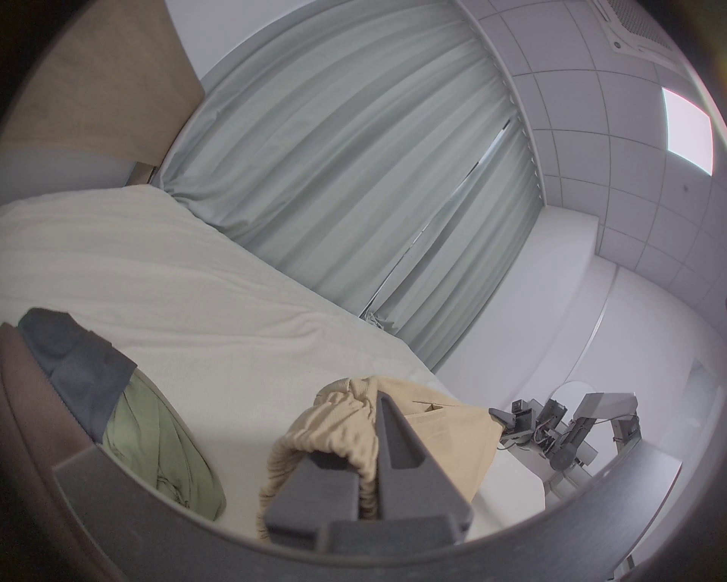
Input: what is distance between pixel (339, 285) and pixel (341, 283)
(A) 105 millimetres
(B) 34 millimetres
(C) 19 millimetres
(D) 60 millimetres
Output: C
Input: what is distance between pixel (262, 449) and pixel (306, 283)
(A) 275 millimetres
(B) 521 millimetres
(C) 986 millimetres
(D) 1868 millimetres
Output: C
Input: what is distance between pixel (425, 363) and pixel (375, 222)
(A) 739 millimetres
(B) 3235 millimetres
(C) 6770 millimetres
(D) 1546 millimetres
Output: D
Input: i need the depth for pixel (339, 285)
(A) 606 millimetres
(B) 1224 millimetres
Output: B
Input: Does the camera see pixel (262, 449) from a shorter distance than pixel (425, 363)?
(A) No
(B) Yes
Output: B
